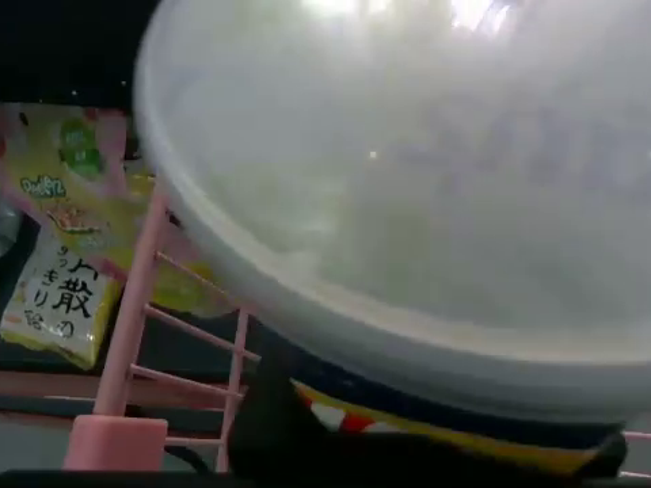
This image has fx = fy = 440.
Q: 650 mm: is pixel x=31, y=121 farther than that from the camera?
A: No.
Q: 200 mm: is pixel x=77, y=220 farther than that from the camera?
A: Yes.
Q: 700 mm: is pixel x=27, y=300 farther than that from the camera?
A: No.
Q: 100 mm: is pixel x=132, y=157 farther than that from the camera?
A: Yes.
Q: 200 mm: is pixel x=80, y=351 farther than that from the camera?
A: Yes.
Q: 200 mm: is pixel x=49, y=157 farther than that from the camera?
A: Yes.
